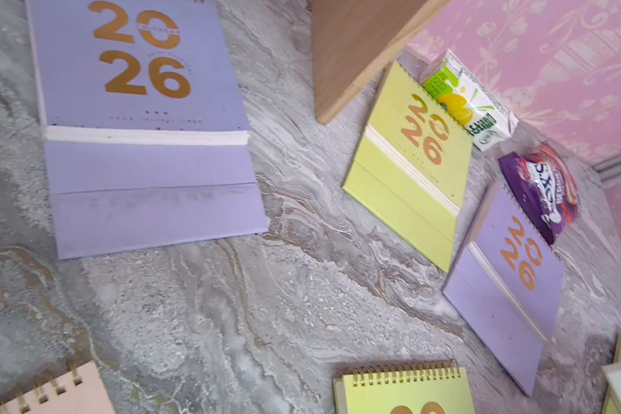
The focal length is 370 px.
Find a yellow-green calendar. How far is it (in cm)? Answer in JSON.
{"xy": [402, 407], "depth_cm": 30.2}
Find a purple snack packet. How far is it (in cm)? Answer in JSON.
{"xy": [538, 176], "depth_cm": 51.5}
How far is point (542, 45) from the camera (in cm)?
54.6
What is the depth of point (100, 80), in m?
0.263
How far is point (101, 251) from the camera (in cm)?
24.0
